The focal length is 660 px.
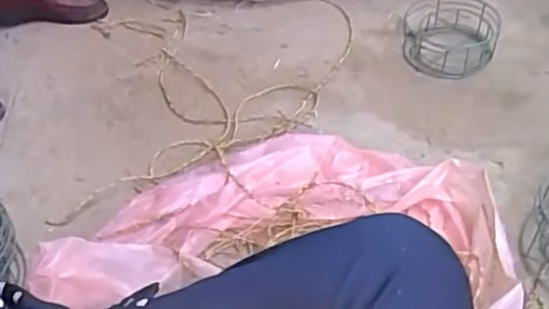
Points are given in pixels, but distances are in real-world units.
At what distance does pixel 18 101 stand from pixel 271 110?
48.8 cm

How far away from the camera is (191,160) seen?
112.0 cm

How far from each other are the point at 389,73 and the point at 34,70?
0.715m

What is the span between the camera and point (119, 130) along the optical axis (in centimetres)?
119.2

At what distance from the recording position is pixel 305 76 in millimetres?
1298

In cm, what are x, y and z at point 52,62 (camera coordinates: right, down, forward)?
(-46.2, -19.1, 137.2)

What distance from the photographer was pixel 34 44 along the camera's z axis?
4.657ft

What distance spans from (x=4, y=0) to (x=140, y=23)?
28.7 cm

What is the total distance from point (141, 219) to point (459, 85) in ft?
2.176

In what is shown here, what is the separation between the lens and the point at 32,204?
106.6 centimetres

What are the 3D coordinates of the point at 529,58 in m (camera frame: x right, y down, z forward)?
(0.507, -0.190, 1.323)

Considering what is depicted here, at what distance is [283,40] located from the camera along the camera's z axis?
1.413 meters

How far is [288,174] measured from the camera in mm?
1056

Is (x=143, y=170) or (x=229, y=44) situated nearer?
(x=143, y=170)

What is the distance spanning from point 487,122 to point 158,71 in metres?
0.644

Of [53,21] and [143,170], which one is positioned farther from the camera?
[53,21]

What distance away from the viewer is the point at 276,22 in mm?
1488

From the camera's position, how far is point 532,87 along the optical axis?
1254mm

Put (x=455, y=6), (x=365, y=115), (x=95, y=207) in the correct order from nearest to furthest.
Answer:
(x=95, y=207), (x=365, y=115), (x=455, y=6)

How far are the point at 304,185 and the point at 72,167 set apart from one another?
418 mm

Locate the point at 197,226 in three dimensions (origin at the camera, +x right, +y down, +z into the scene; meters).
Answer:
(-0.115, 0.107, 0.965)

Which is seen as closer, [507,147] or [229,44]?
[507,147]

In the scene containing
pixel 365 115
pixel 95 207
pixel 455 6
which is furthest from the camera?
pixel 455 6
